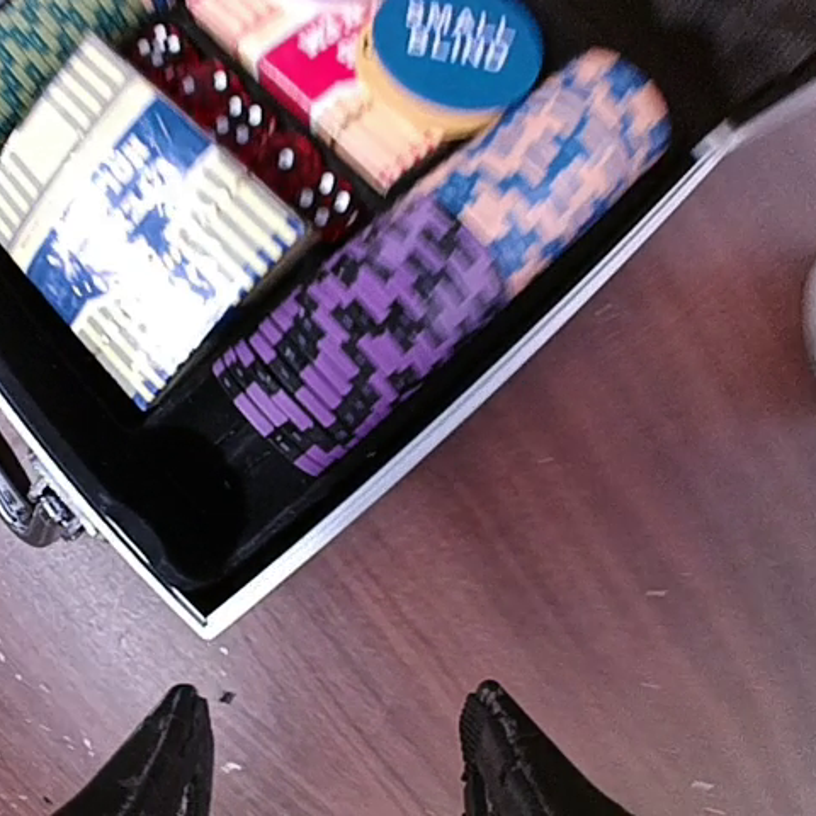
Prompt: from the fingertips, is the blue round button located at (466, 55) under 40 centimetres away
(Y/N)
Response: Y

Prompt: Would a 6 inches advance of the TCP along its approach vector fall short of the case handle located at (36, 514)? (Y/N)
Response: N

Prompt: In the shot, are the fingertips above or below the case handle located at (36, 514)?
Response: In the shot, the fingertips are below the case handle located at (36, 514).

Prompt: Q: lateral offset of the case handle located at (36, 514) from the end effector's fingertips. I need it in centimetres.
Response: Close to 8.6 centimetres left.

